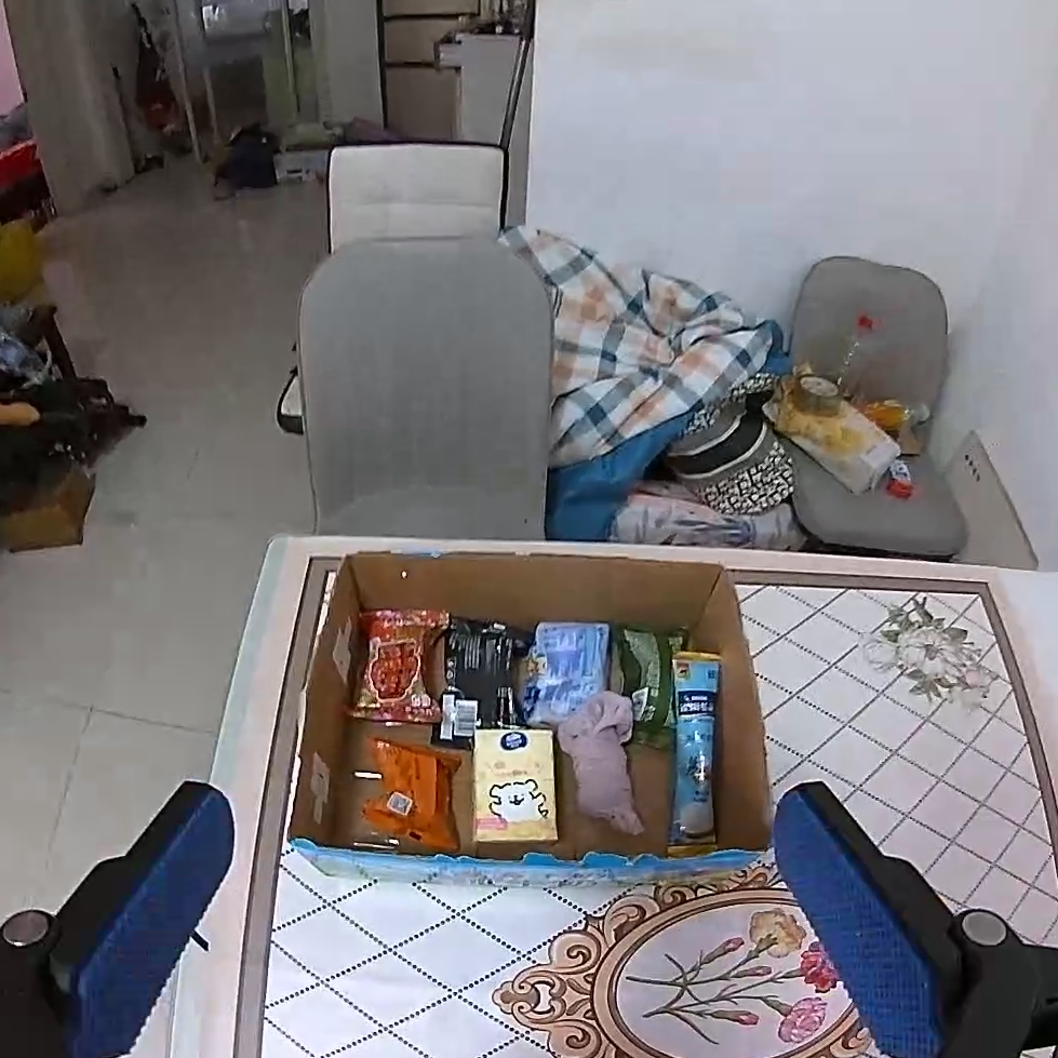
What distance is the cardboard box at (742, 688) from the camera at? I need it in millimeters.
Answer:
About 498 mm
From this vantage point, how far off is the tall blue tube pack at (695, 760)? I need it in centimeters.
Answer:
About 51.3 cm
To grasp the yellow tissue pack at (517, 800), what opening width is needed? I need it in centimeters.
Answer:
About 6.4 cm
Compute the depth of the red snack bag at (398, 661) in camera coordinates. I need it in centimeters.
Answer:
About 57.1 cm
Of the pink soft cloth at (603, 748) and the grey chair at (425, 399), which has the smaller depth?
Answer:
The pink soft cloth
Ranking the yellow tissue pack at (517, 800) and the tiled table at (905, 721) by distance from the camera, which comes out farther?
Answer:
The tiled table
